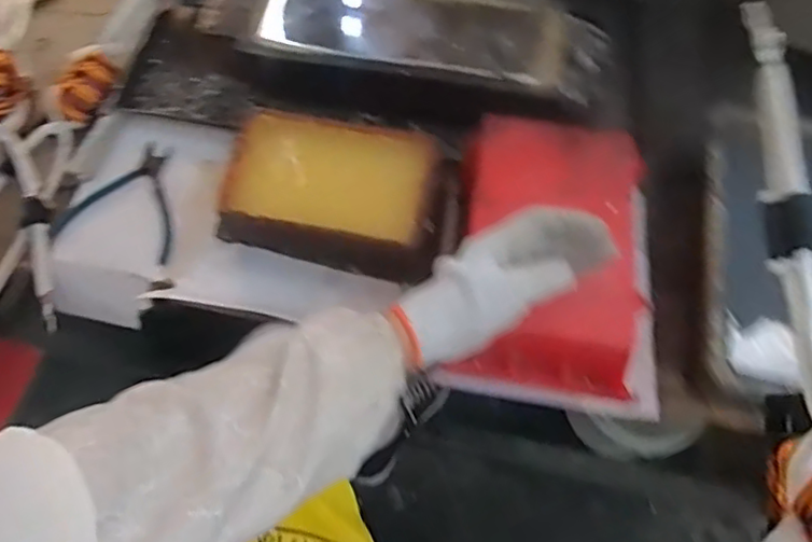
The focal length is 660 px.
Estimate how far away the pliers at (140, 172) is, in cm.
71.5
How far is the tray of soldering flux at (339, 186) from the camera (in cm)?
67.3
